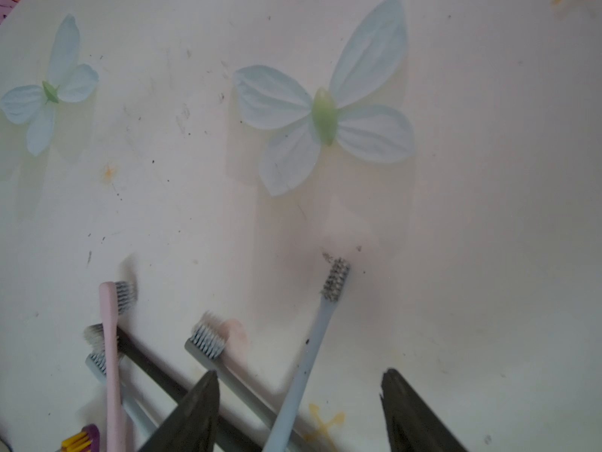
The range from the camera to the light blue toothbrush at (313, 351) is 13.3 centimeters.
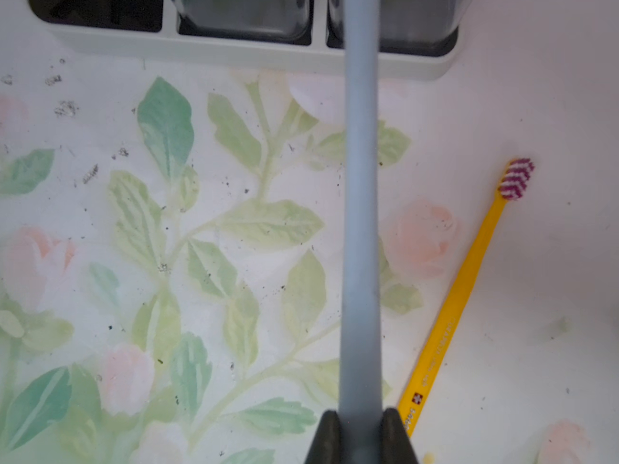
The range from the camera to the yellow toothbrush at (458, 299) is 18.3 centimeters.
